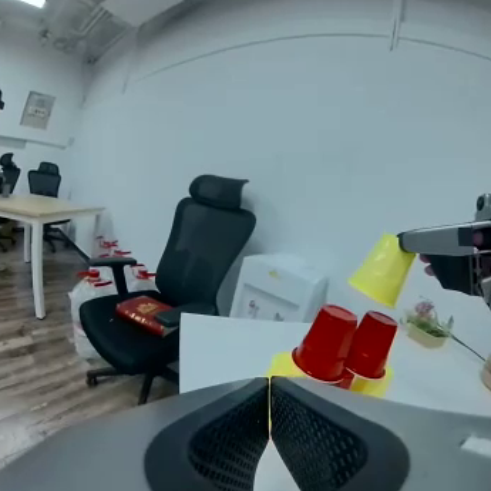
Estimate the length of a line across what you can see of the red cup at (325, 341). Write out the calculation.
Physical size ~ 5.6 cm
Edges: (307, 332), (348, 353)
Size in the image = sqrt((348 - 307)**2 + (353 - 332)**2) = 46 px
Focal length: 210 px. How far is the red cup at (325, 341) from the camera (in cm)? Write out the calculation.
Depth = focal length * physical size / size in the image = 210 * 5.6 / 46 = 25.6 cm
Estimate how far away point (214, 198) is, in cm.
105.4
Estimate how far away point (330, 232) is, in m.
0.981
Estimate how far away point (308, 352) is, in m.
0.257
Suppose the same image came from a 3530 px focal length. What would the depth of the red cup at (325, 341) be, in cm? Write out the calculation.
Depth = focal length * physical size / size in the image = 3530 * 5.6 / 46 = 429.7 cm
